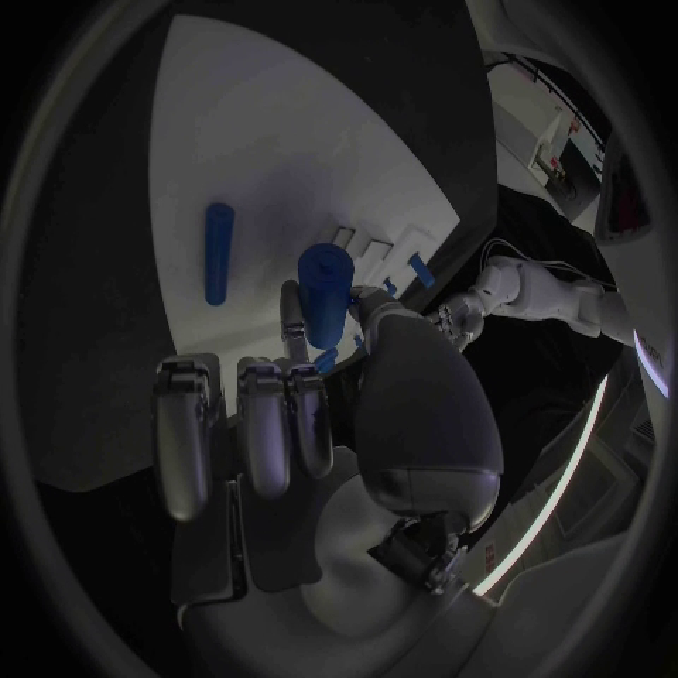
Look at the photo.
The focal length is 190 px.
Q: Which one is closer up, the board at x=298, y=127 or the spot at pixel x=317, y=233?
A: The board at x=298, y=127, it seems.
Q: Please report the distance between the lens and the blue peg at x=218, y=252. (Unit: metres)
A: Roughly 0.08 metres from the viewpoint.
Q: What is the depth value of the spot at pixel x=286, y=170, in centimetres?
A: I'd say 8 centimetres.
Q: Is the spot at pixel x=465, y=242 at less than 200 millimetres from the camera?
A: No
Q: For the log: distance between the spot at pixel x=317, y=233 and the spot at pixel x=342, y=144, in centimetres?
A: It comes to 5 centimetres.
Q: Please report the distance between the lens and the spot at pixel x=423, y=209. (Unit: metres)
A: Close to 0.17 metres.
